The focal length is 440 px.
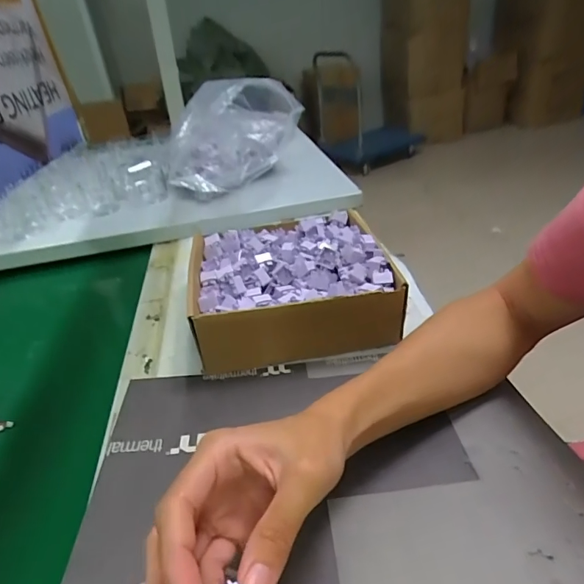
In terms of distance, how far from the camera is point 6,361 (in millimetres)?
669

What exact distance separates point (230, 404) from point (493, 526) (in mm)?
225

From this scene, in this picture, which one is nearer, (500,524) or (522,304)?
(500,524)

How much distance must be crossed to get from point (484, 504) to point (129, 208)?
69.2cm

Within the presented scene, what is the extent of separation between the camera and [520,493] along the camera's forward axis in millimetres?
300

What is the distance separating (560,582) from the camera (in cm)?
25.1

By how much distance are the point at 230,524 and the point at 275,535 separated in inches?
1.74

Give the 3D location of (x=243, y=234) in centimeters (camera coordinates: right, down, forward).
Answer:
(-6.1, -7.1, 54.7)

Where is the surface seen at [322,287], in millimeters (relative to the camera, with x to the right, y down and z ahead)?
(31, -4, 444)

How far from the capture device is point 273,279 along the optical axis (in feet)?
1.567

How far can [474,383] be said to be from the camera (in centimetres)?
35.9

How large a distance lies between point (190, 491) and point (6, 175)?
19.0cm

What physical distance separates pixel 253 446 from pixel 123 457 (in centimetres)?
16.6

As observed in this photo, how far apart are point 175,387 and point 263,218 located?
37.2 centimetres

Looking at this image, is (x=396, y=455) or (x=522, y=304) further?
(x=522, y=304)

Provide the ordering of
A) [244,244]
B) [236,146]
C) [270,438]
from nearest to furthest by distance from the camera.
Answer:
1. [270,438]
2. [244,244]
3. [236,146]

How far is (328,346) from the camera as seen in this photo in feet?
1.390

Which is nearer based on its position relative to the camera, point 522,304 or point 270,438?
point 270,438

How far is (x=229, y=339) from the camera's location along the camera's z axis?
40.1cm

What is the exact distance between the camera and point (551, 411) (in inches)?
39.99

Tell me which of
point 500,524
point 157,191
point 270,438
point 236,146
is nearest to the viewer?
point 270,438

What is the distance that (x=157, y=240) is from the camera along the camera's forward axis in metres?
0.695

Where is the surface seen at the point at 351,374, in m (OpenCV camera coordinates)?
(0.055, 0.077, 0.408)
